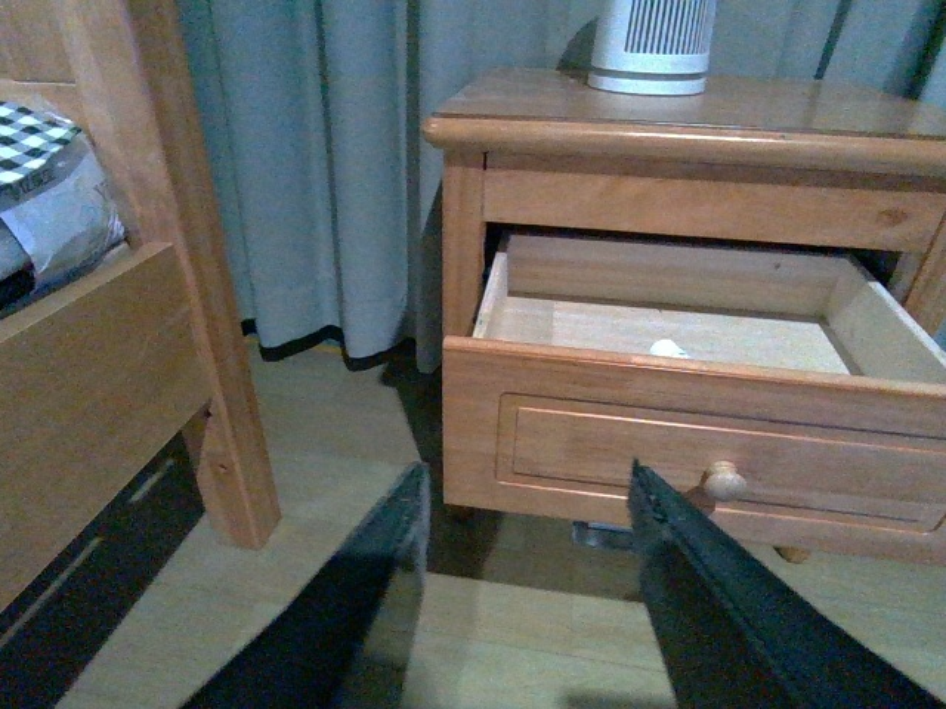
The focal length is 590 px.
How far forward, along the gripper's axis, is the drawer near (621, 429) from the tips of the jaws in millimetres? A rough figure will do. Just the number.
230
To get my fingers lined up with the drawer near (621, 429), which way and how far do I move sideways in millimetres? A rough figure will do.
87 to the right
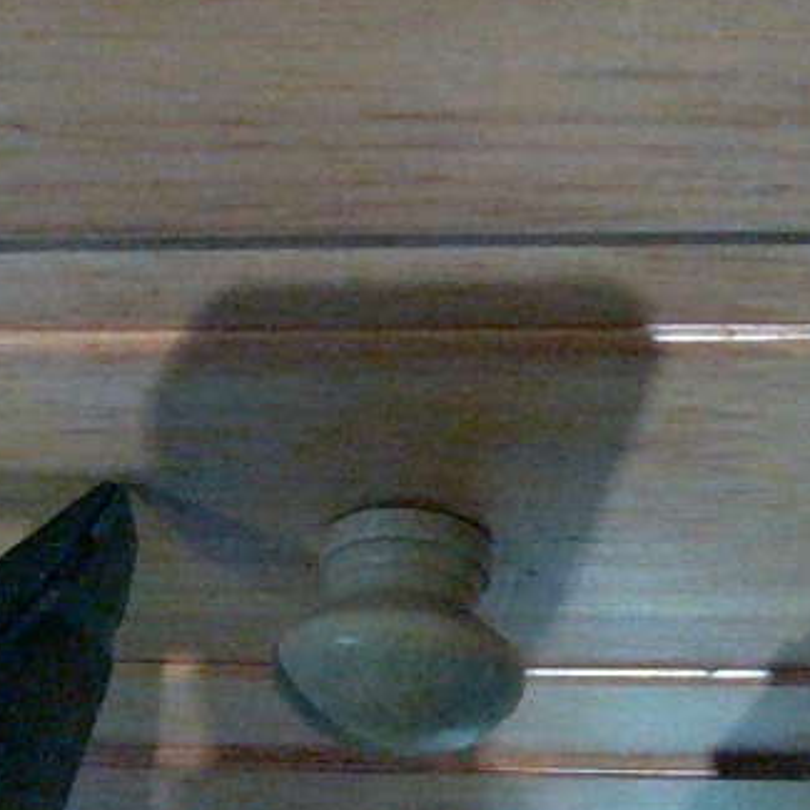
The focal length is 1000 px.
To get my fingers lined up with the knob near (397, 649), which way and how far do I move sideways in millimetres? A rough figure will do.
13 to the left
